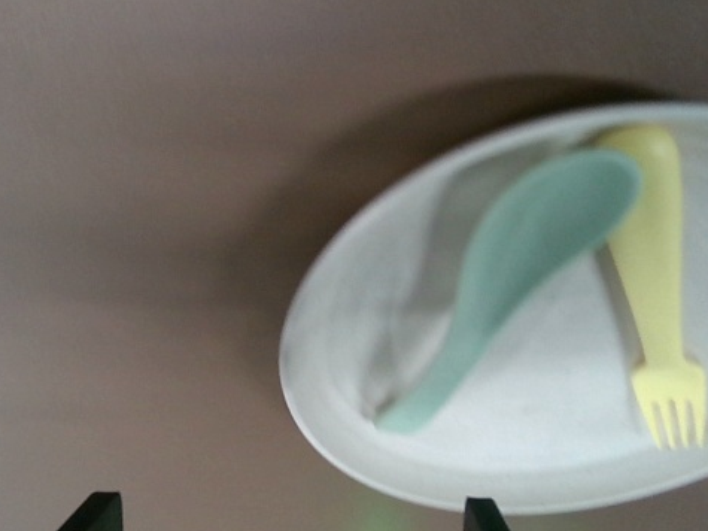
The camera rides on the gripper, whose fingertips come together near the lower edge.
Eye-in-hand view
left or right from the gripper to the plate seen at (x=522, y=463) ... Right
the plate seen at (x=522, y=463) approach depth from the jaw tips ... 11 cm
